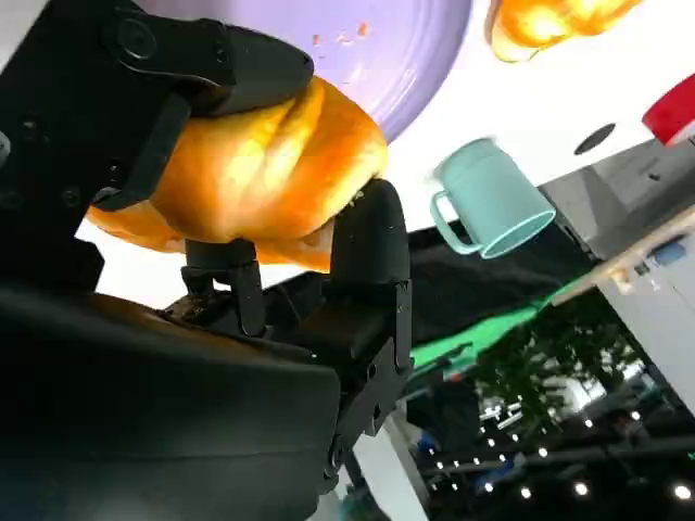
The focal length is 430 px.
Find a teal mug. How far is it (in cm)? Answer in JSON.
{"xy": [503, 211], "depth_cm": 37.1}
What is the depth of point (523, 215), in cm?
36.4
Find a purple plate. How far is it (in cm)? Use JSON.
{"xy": [387, 53], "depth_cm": 23.9}
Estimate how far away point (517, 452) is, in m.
5.00
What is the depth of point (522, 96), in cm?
36.8
